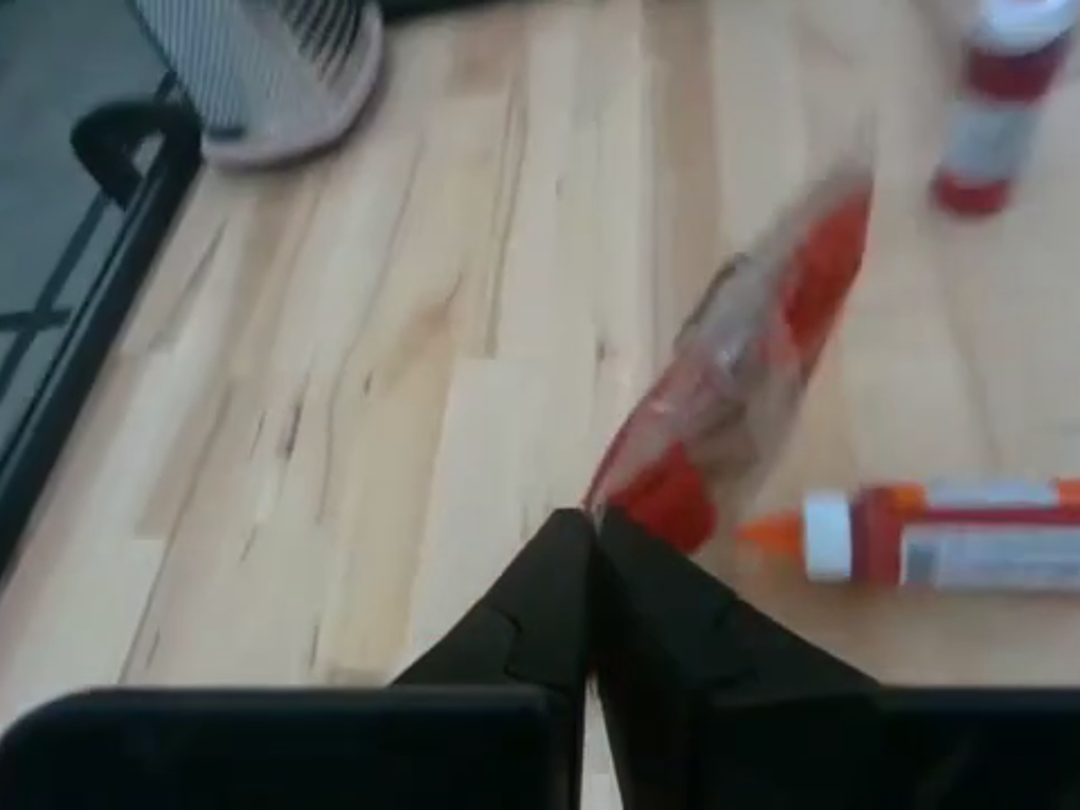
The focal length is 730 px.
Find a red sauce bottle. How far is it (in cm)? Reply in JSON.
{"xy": [1018, 46], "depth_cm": 25.9}
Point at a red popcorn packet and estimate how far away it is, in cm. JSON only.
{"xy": [691, 451], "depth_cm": 11.7}
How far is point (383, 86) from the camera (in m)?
0.51
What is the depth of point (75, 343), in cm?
42.5
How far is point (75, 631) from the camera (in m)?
0.33
